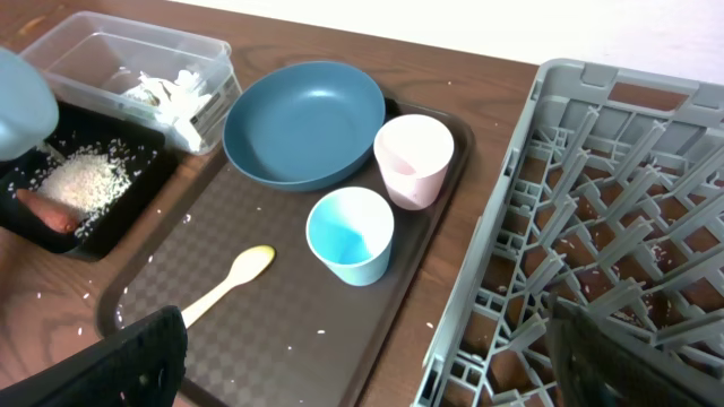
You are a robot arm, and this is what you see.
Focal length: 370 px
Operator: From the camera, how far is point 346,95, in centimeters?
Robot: 49.6 cm
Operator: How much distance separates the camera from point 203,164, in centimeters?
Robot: 49.3 cm
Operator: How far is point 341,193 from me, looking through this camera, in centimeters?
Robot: 33.1 cm
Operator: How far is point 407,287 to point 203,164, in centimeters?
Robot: 31.9 cm
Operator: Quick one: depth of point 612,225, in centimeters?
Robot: 36.0 cm
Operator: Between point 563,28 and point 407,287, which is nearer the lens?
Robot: point 407,287
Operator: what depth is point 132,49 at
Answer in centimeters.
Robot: 58.5 cm
